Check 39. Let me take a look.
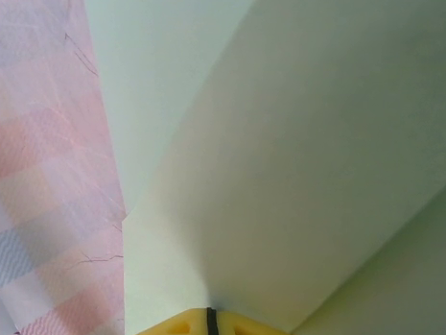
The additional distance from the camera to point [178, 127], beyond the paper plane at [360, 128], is twenty-five millimetres.
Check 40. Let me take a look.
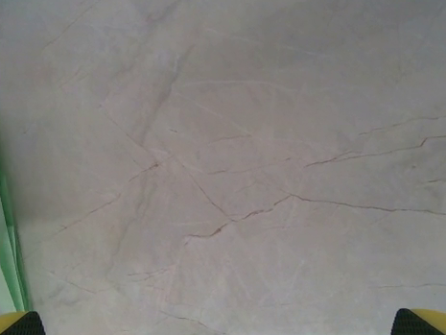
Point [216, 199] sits two hundred three millimetres from the camera.
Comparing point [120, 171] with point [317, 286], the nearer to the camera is point [317, 286].
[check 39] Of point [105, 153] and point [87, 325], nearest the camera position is point [105, 153].
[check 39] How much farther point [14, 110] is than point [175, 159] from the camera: sixty-four millimetres.
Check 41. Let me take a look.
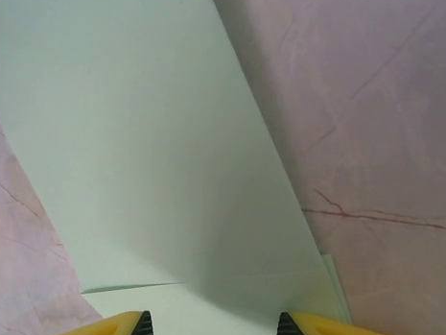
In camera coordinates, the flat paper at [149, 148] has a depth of one hundred two millimetres.
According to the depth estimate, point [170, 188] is one hundred one millimetres from the camera.
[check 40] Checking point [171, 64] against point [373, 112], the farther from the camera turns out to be point [171, 64].
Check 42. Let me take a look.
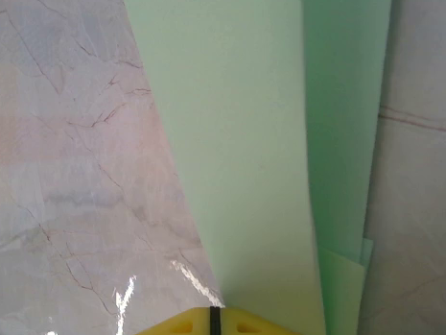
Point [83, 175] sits one hundred thirty-six millimetres from the camera.
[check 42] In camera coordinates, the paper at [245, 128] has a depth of seventy-nine millimetres.
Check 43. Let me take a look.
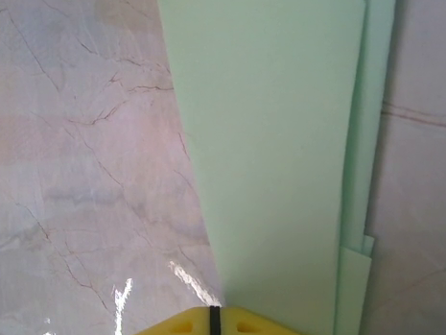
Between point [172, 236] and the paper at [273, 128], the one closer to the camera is the paper at [273, 128].
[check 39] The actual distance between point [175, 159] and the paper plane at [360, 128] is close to thirty-nine millimetres.
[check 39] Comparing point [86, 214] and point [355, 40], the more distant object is point [86, 214].
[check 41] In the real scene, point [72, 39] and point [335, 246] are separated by ninety-one millimetres, point to point.
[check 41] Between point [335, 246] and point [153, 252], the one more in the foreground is point [335, 246].
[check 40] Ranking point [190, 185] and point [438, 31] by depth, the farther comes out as point [190, 185].
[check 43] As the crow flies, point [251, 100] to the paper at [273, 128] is eight millimetres.
